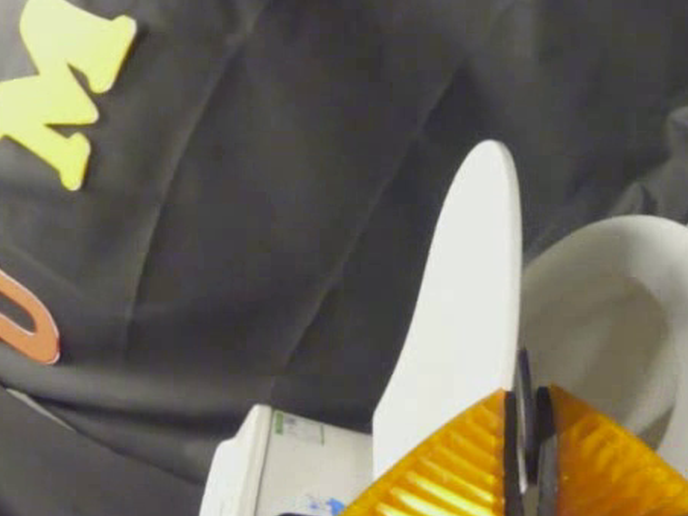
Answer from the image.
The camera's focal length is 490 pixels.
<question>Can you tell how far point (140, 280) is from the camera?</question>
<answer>Approximately 1.035 m.</answer>
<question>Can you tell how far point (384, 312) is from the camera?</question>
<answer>Approximately 1.084 m.</answer>
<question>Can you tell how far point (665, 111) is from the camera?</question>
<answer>Approximately 0.745 m.</answer>
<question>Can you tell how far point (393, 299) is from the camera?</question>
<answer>Approximately 1.063 m.</answer>
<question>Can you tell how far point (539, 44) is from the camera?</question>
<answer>Approximately 0.745 m.</answer>
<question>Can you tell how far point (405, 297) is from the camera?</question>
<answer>Approximately 1.062 m.</answer>
